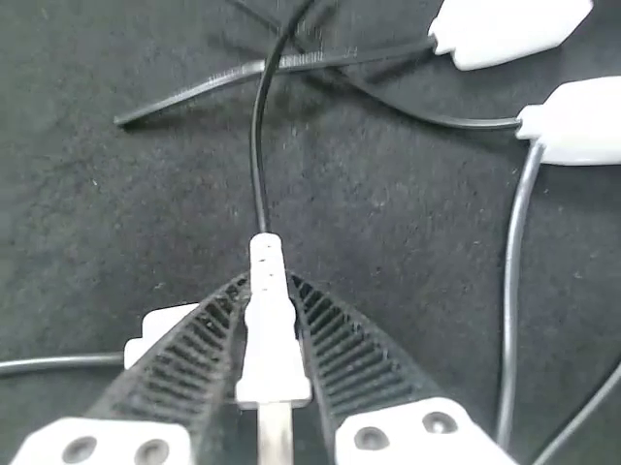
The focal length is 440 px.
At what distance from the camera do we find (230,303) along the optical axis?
114mm

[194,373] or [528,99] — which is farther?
[528,99]

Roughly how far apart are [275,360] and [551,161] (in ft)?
0.425

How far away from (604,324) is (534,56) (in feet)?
0.355

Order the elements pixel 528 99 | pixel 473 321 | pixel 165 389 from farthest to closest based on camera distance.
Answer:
pixel 528 99, pixel 473 321, pixel 165 389

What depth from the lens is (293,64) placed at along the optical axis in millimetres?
169

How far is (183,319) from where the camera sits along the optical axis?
0.345 ft

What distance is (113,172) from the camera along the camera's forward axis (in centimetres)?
16.3

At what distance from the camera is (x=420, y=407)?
0.079 m

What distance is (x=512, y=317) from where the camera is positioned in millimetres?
154

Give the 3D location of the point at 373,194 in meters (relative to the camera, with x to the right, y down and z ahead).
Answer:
(0.026, -0.012, 0.165)

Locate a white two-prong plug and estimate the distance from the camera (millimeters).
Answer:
(270, 339), 108 millimeters

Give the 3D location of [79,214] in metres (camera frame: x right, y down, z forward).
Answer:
(-0.081, -0.004, 0.159)

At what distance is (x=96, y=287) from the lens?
153 mm

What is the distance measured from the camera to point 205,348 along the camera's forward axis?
0.317ft

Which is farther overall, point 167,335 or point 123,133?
point 123,133

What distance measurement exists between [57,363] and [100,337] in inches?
0.60

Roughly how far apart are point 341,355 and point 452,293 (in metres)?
0.076
